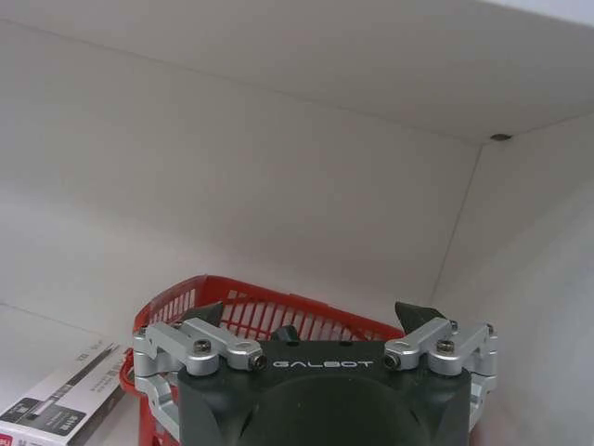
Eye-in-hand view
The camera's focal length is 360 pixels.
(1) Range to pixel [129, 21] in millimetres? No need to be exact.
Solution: 290 millimeters.
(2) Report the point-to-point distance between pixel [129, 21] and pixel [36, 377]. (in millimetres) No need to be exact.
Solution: 327 millimeters.
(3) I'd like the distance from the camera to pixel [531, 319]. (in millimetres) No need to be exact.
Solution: 224 millimeters.
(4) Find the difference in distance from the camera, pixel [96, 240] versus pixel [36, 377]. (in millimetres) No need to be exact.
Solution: 86 millimeters.
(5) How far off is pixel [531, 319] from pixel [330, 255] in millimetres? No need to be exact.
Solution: 209 millimeters.
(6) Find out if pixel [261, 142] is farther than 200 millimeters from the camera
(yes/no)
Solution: Yes.
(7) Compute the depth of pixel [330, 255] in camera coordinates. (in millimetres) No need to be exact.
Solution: 402 millimeters.
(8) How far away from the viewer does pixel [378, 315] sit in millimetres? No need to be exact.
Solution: 404 millimeters.
